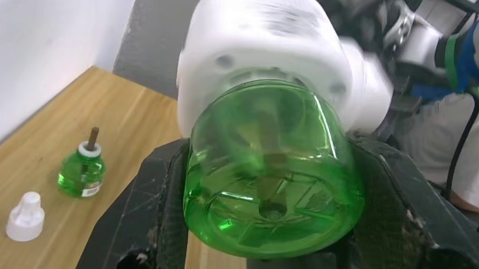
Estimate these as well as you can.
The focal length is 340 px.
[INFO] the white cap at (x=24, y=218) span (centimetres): 4
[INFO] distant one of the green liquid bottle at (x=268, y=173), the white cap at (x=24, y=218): white cap
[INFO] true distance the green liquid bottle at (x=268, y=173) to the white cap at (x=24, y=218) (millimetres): 282
